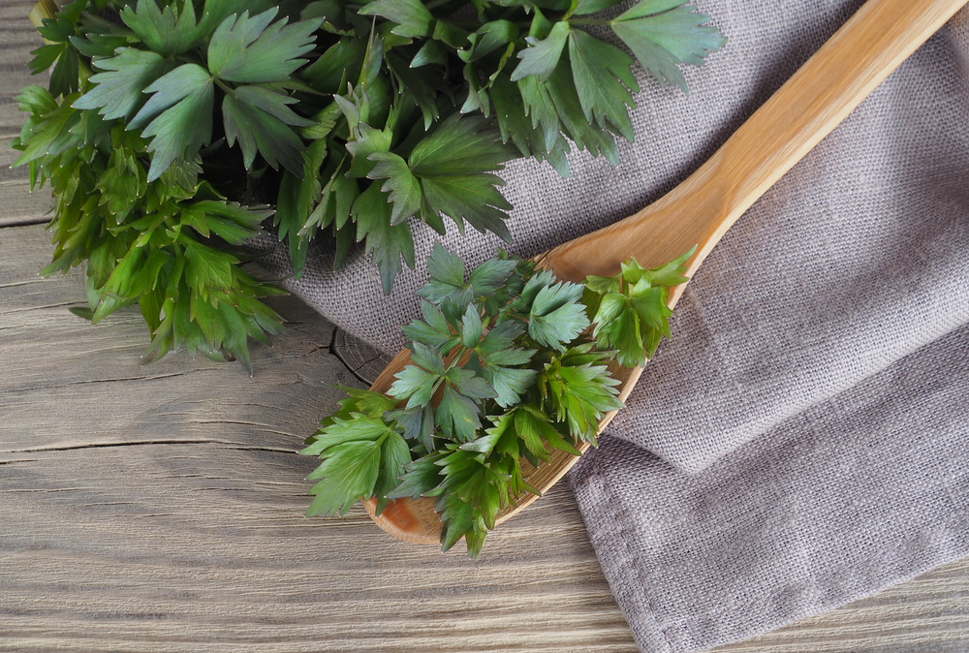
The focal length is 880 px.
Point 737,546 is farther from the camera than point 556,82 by 2.1 in.
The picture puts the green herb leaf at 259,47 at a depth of 10.8 in.
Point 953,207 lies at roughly 14.0 in from the camera.
